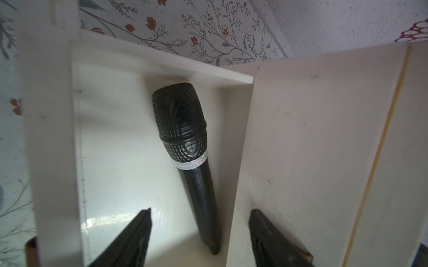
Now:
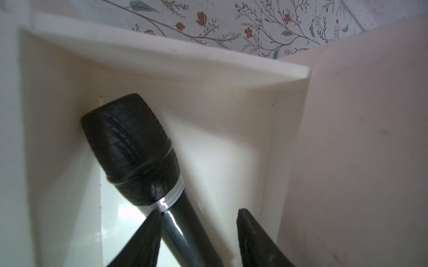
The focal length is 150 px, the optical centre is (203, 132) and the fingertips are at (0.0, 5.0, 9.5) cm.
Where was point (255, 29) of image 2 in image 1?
[200, 38]
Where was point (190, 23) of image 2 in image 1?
[140, 25]
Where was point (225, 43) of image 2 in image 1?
[174, 48]
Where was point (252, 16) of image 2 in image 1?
[196, 27]
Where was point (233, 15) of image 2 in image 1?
[180, 24]
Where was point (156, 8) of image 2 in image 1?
[103, 7]
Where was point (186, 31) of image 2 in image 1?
[136, 33]
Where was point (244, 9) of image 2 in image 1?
[190, 20]
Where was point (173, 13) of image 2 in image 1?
[122, 14]
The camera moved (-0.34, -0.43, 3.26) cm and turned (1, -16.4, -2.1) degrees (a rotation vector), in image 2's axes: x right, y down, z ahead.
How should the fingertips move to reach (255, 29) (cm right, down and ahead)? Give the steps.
In image 1: (200, 38)
Lens distortion: small
Corrected for the turn = (200, 38) rotated by (-1, 16.4, 2.1) degrees = (247, 39)
Shift in y = 39 - 29 = 10 px
Pixels from centre = 39 - 132 = -93 px
Depth = (focal length * move down - pixels from centre * move ahead) / shift = (150 * (-0.43) - (-93) * 3.26) / 10 = (-64.5 - (-303.18)) / 10 = 238.68 / 10 = 23.9 cm
Right of the camera ~ 8.3 cm
Down from the camera ~ -15.5 cm
From the fingertips = (right, down, depth) - fingertips = (8.3, -15.5, 23.9) - (0.0, 5.0, 9.5) = (8.3, -20.5, 14.4) cm
If I closed now, would that point be between the fingertips? no
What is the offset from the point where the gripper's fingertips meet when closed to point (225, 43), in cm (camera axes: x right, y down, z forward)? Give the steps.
In image 1: (174, 48)
Lens distortion: small
Corrected for the turn = (174, 48) rotated by (-1, 16.4, 2.1) degrees = (220, 52)
Shift in y = 52 - 43 = 9 px, too small to triangulate
Estimated depth ~ 21.5 cm
Right of the camera ~ 3.2 cm
Down from the camera ~ -12.0 cm
From the fingertips = (right, down, depth) - fingertips = (3.2, -12.0, 21.5) - (0.0, 5.0, 9.5) = (3.2, -17.0, 12.0) cm
If I closed now, would that point be between the fingertips? no
